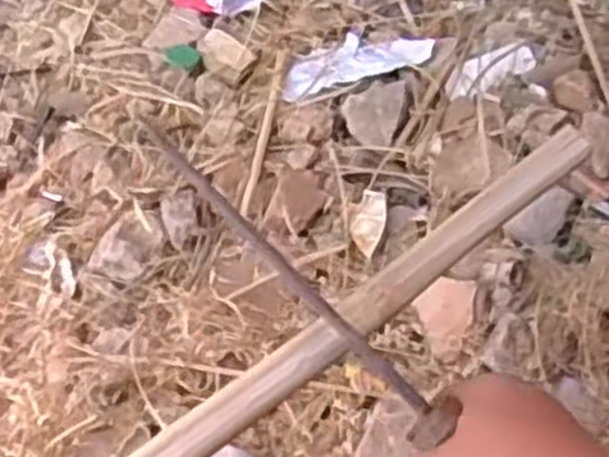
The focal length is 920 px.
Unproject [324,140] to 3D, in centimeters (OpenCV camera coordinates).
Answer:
(2.2, -9.8, 102.4)

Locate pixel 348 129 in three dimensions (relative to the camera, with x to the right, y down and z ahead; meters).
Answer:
(0.050, -0.111, 1.036)

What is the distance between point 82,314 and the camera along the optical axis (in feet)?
3.04

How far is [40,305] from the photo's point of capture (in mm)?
938

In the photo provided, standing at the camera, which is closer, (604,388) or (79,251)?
(604,388)

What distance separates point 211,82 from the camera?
1.11 metres

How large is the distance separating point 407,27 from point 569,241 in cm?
37.7

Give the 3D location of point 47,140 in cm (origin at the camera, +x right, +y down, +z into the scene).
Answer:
(-29.7, -10.2, 107.5)

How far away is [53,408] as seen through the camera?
0.83 meters

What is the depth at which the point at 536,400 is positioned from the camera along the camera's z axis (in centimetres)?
42.8

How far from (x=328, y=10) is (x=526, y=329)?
1.777 feet

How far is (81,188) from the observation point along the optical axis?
1.02 meters

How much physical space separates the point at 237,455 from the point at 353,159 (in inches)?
14.09

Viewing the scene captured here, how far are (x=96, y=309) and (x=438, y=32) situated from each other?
53.8 centimetres

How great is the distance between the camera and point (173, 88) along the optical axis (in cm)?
110.8

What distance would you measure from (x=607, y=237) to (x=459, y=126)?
213 mm

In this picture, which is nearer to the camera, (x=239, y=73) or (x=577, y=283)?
(x=577, y=283)

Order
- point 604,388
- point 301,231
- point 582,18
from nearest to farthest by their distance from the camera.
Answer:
point 604,388 < point 301,231 < point 582,18

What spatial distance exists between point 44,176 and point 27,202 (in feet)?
0.13

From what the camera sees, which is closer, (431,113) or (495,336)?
(495,336)

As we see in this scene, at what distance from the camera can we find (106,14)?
1198 millimetres

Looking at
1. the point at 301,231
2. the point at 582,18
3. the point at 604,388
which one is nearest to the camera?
the point at 604,388

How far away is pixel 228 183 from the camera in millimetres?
1020
